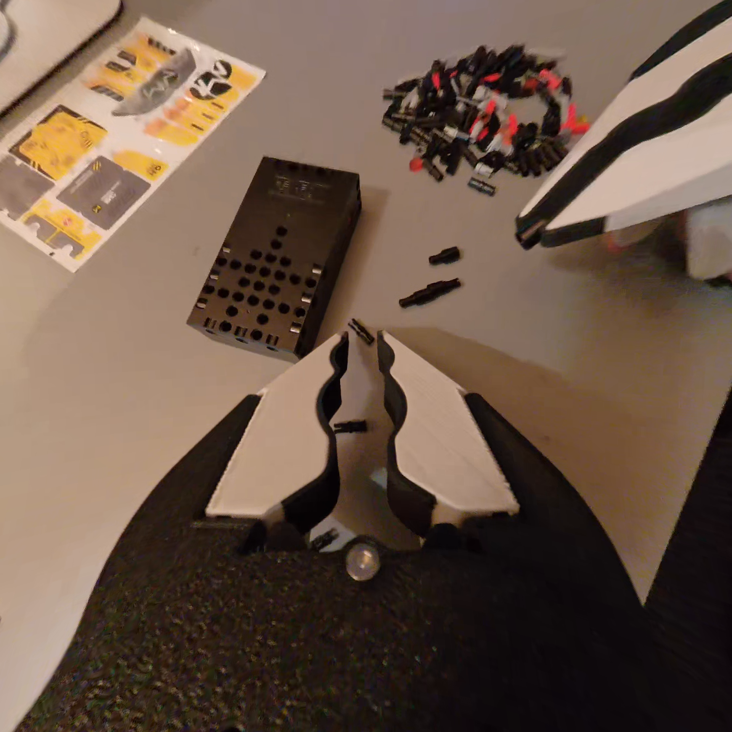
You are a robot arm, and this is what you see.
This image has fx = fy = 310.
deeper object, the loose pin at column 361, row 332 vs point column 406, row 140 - Point column 406, row 140
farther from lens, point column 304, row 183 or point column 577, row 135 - Point column 577, row 135
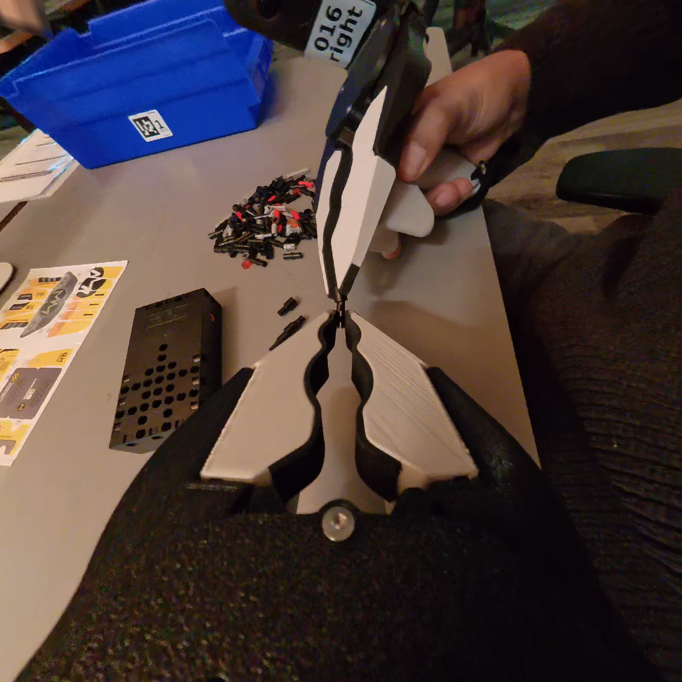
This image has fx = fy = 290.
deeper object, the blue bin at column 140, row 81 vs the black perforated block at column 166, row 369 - The blue bin
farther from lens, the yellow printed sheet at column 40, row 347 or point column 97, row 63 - Point column 97, row 63
